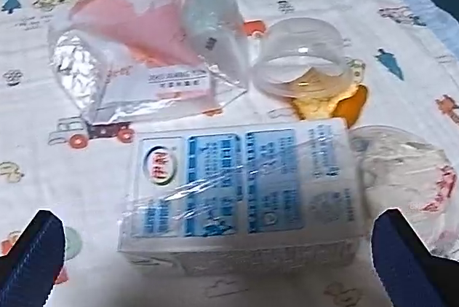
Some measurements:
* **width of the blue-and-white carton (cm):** 7
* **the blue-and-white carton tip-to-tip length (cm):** 10
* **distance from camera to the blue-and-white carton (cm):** 19
